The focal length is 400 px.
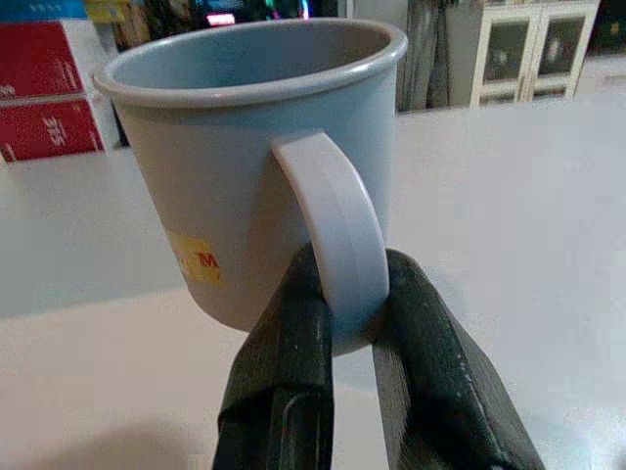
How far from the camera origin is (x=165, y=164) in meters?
0.097

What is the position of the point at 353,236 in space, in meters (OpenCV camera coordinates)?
(0.007, 0.000, 0.070)

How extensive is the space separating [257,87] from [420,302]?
2.01 inches

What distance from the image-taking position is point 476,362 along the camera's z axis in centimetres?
6.3

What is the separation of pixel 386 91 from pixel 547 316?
0.834 feet

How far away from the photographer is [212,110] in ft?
0.266

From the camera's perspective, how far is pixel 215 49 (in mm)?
145

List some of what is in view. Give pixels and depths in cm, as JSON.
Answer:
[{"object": "small yellow sticker", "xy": [200, 259], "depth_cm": 11.7}]

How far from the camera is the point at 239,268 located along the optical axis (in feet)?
0.368

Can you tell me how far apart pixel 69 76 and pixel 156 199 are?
645 millimetres

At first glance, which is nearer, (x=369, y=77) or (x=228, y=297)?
(x=369, y=77)

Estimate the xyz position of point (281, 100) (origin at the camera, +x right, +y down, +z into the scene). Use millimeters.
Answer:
(-7, -27, 80)

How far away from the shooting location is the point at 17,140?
24.64 inches

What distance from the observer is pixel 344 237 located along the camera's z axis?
0.070 metres

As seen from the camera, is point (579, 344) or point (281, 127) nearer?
point (281, 127)

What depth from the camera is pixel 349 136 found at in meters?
0.095

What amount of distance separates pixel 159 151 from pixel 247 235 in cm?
2.9

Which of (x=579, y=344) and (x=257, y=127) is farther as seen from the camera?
(x=579, y=344)
